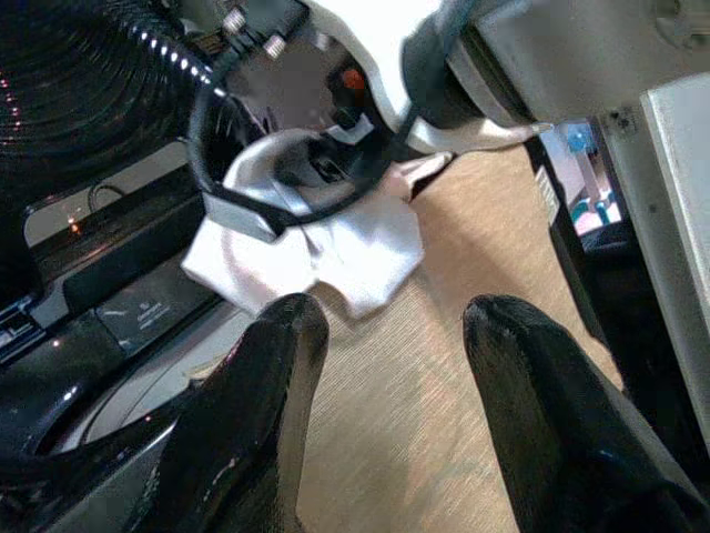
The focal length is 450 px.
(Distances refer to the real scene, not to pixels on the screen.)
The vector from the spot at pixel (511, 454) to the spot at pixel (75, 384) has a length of 558 mm.
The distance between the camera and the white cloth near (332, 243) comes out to 225 mm.
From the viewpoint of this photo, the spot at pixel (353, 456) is 235 mm away.
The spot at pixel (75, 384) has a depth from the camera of 508 mm.
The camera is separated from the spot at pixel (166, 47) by 554 mm.
